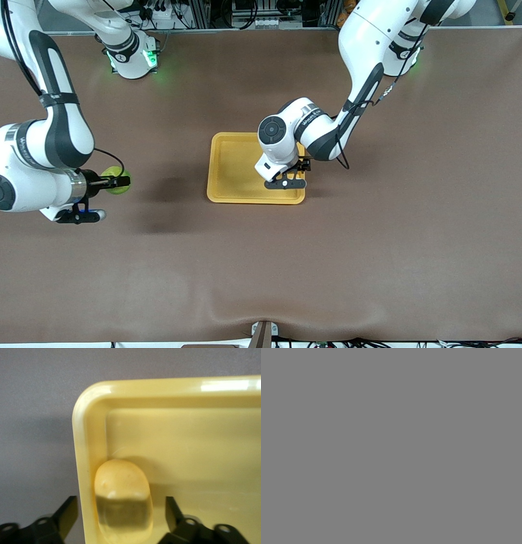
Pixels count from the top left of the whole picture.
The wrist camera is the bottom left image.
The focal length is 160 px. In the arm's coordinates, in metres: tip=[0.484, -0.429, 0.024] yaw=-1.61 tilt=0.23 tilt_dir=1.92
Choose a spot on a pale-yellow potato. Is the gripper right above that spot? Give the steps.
Pale-yellow potato: pixel (122, 503)
Where the gripper would land: (121, 507)
Gap right in the image ≈ 0.003 m
Gap up in the image ≈ 0.009 m
Image right, in the arm's axes = (cos(yaw), sin(yaw)) = (cos(-1.61), sin(-1.61)) = (-0.039, -0.999)
Image up, in the arm's axes = (-sin(yaw), cos(yaw)) = (0.999, -0.039)
Move = gap right * image right + gap up * image up = 0.003 * (-0.039, -0.999) + 0.009 * (0.999, -0.039) = (0.009, -0.003) m
Goal = tip + move = (0.484, -0.429) + (0.009, -0.003) = (0.493, -0.432) m
Length of the move = sqrt(0.009^2 + (-0.003)^2) = 0.009 m
Lined up (within 0.02 m)? 0.009 < 0.02, so yes
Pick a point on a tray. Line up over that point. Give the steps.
Tray: pixel (183, 446)
Where the gripper would land: (121, 507)
Gap right in the image ≈ 0.062 m
Gap up in the image ≈ 0.061 m
Image right, in the arm's axes = (cos(yaw), sin(yaw)) = (cos(-1.61), sin(-1.61)) = (-0.039, -0.999)
Image up, in the arm's axes = (-sin(yaw), cos(yaw)) = (0.999, -0.039)
Move = gap right * image right + gap up * image up = 0.062 * (-0.039, -0.999) + 0.061 * (0.999, -0.039) = (0.059, -0.064) m
Goal = tip + move = (0.484, -0.429) + (0.059, -0.064) = (0.543, -0.493) m
Length of the move = sqrt(0.059^2 + (-0.064)^2) = 0.087 m
Already lined up (within 0.02 m)? 0.087 >= 0.02, so no
